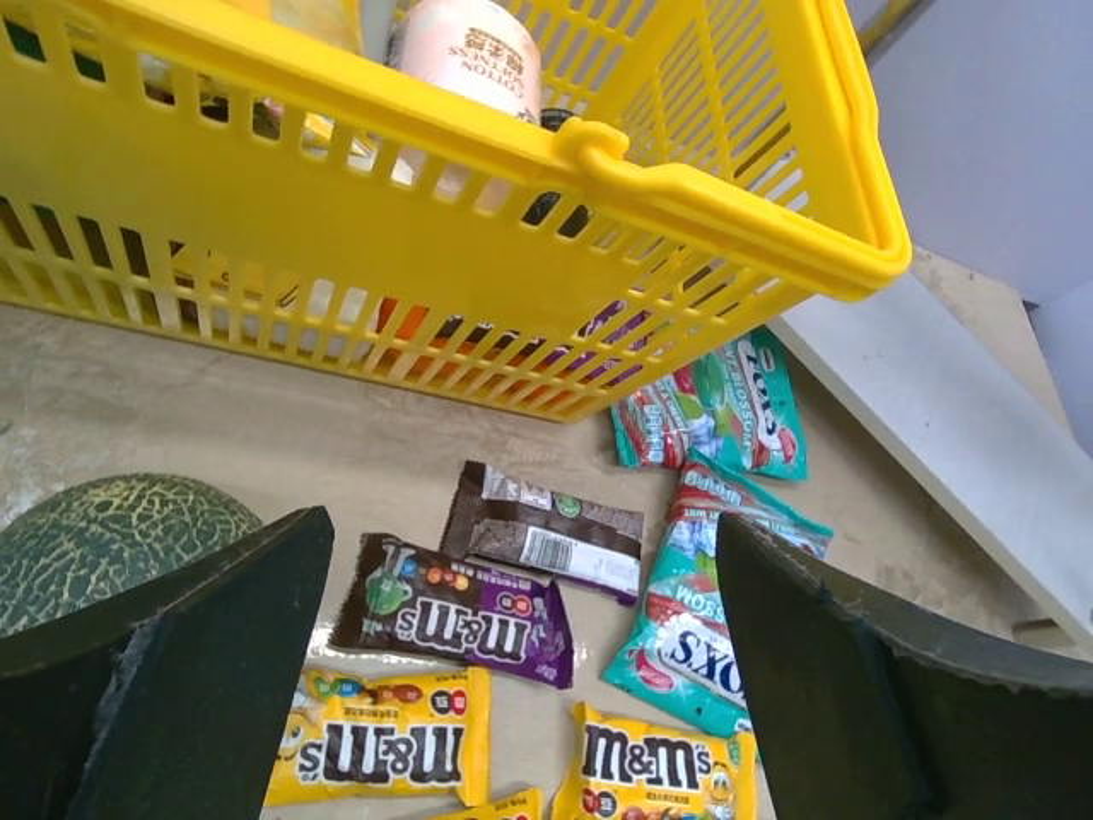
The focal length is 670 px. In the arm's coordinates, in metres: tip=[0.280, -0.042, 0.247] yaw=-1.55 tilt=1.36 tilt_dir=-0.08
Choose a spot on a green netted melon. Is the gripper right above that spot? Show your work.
Green netted melon: at (111, 533)
Spot straight below the gripper: (344, 664)
Error right in the image ≈ -0.097 m
Error up in the image ≈ 0.020 m
Image right, in the arm's axes = (cos(yaw), sin(yaw)) = (cos(-1.55), sin(-1.55)) = (0.021, -1.000)
Image up, in the arm's axes = (-sin(yaw), cos(yaw)) = (1.000, 0.021)
Move = error right * image right + error up * image up = -0.097 * (0.021, -1.000) + 0.020 * (1.000, 0.021) = (0.018, 0.097) m
Target = tip + move = (0.280, -0.042) + (0.018, 0.097) = (0.298, 0.055) m
Distance to move = sqrt(0.018^2 + 0.097^2) = 0.099 m
Lined up (within 0.02 m)? 0.099 >= 0.02, so no
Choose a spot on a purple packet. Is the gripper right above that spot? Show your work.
Purple packet: at (415, 602)
Spot straight below the gripper: (344, 664)
Error right in the image ≈ 0.030 m
Error up in the image ≈ 0.031 m
Image right, in the arm's axes = (cos(yaw), sin(yaw)) = (cos(-1.55), sin(-1.55)) = (0.021, -1.000)
Image up, in the arm's axes = (-sin(yaw), cos(yaw)) = (1.000, 0.021)
Move = error right * image right + error up * image up = 0.030 * (0.021, -1.000) + 0.031 * (1.000, 0.021) = (0.032, -0.029) m
Target = tip + move = (0.280, -0.042) + (0.032, -0.029) = (0.312, -0.071) m
Distance to move = sqrt(0.032^2 + (-0.029)^2) = 0.043 m
Lined up (within 0.02 m)? 0.043 >= 0.02, so no
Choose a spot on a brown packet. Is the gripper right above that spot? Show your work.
Brown packet: at (506, 520)
Spot straight below the gripper: (344, 664)
Error right in the image ≈ 0.079 m
Error up in the image ≈ 0.083 m
Image right, in the arm's axes = (cos(yaw), sin(yaw)) = (cos(-1.55), sin(-1.55)) = (0.021, -1.000)
Image up, in the arm's axes = (-sin(yaw), cos(yaw)) = (1.000, 0.021)
Move = error right * image right + error up * image up = 0.079 * (0.021, -1.000) + 0.083 * (1.000, 0.021) = (0.085, -0.077) m
Target = tip + move = (0.280, -0.042) + (0.085, -0.077) = (0.365, -0.119) m
Distance to move = sqrt(0.085^2 + (-0.077)^2) = 0.115 m
Lined up (within 0.02 m)? 0.115 >= 0.02, so no
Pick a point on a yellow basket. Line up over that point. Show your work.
Yellow basket: at (723, 161)
Spot straight below the gripper: (344, 664)
Error right in the image ≈ 0.146 m
Error up in the image ≈ 0.257 m
Image right, in the arm's axes = (cos(yaw), sin(yaw)) = (cos(-1.55), sin(-1.55)) = (0.021, -1.000)
Image up, in the arm's axes = (-sin(yaw), cos(yaw)) = (1.000, 0.021)
Move = error right * image right + error up * image up = 0.146 * (0.021, -1.000) + 0.257 * (1.000, 0.021) = (0.260, -0.141) m
Target = tip + move = (0.280, -0.042) + (0.260, -0.141) = (0.540, -0.183) m
Distance to move = sqrt(0.260^2 + (-0.141)^2) = 0.296 m
Already lined up (within 0.02 m)? 0.296 >= 0.02, so no
